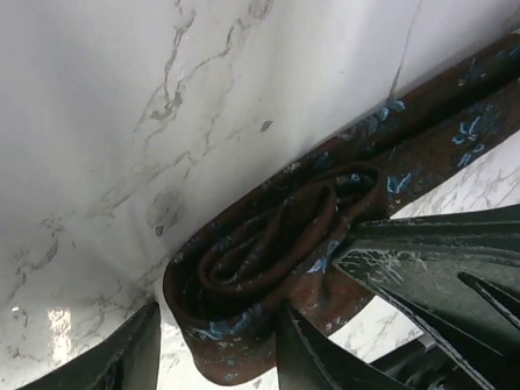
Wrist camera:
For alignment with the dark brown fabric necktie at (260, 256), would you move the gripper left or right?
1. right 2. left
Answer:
1
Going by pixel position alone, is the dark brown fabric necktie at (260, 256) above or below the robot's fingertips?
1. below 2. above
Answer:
2
